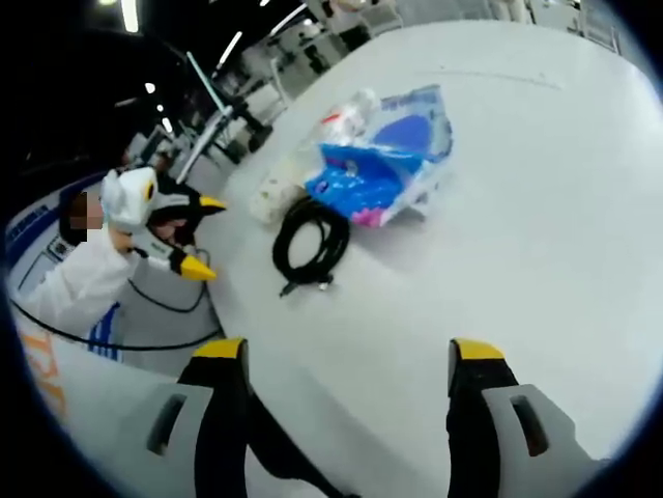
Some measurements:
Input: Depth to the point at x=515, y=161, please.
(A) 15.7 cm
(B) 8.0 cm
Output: (A)
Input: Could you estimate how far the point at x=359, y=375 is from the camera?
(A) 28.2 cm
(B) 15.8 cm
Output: (B)
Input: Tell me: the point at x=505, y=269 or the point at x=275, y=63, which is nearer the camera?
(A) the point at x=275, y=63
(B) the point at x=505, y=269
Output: (B)
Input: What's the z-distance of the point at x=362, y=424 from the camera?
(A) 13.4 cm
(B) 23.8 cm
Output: (A)
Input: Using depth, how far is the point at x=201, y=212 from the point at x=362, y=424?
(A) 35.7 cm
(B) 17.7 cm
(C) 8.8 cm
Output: (A)
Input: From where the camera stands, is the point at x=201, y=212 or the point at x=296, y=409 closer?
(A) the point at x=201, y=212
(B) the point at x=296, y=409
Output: (B)
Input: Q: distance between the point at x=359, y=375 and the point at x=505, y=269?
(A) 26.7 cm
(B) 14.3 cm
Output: (B)
